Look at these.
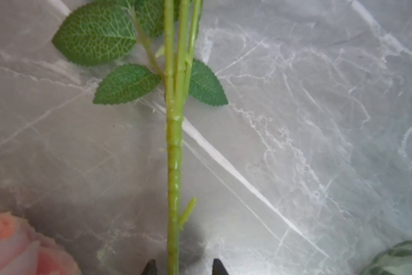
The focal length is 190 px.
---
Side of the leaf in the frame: left.
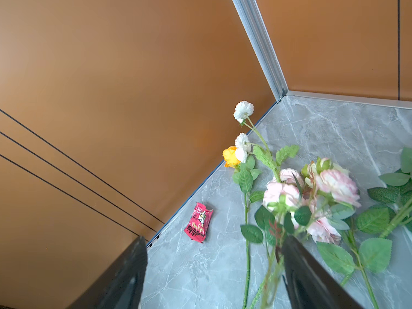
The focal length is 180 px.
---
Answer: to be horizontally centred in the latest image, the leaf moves left.
